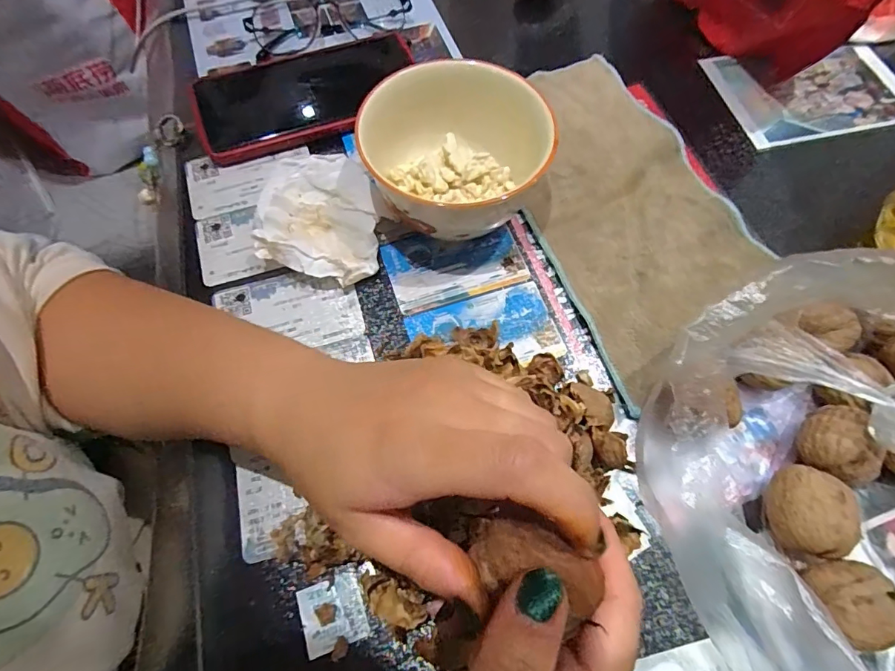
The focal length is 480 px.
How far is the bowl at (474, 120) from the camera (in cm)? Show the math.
Opposite edges: (355, 145), (557, 145)
Physical span ~ 13.1 cm
Span in the image = 557 - 355 = 202 px
Distance from the camera = focal length * physical span / span in the image = 480 * 13.1 / 202 = 31.1 cm
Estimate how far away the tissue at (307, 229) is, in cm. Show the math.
Opposite edges: (343, 155), (343, 287)
Physical span ~ 8.7 cm
Span in the image = 287 - 155 = 132 px
Distance from the camera = focal length * physical span / span in the image = 480 * 8.7 / 132 = 31.6 cm
